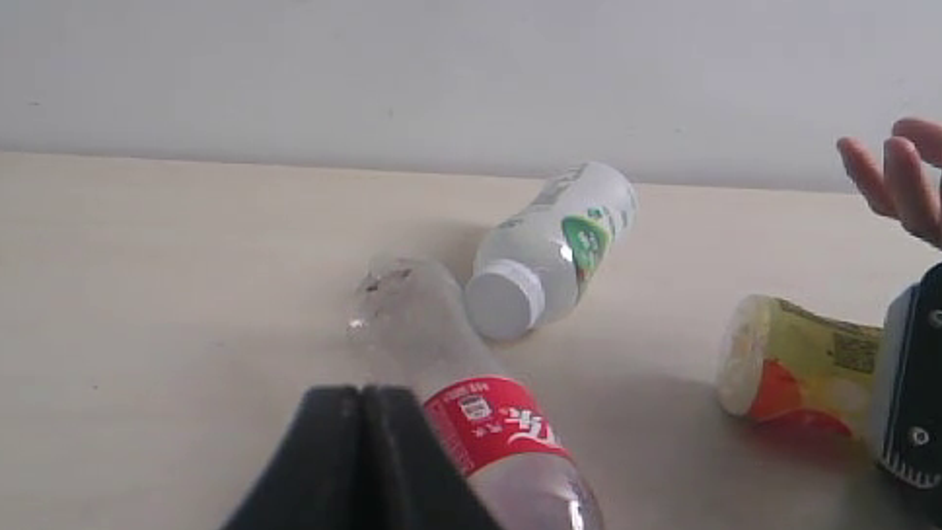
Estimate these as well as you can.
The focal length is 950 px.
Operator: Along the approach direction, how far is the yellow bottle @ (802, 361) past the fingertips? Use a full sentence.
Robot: In the gripper's forward direction, the gap from the tips to the yellow bottle @ (802, 361) measures 30.8 centimeters.
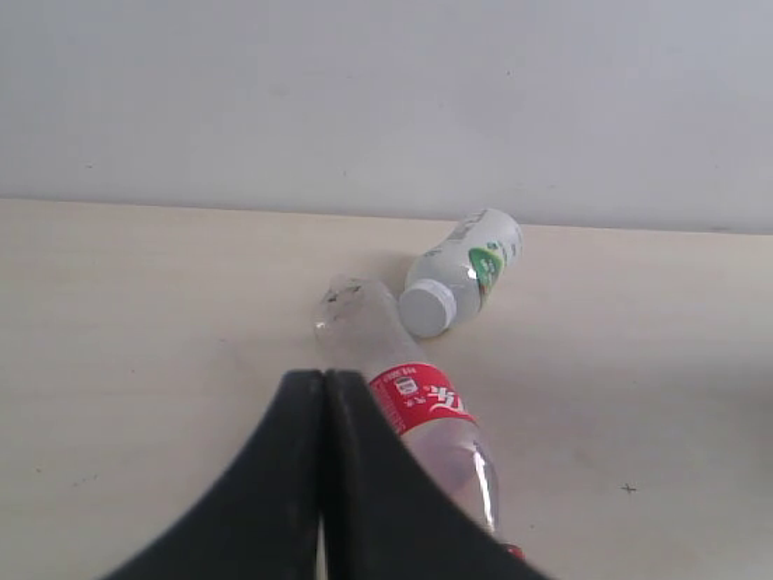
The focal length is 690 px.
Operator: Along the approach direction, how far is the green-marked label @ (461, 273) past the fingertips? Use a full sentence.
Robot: In the gripper's forward direction, the gap from the tips to the green-marked label @ (461, 273) measures 38.8 centimeters.
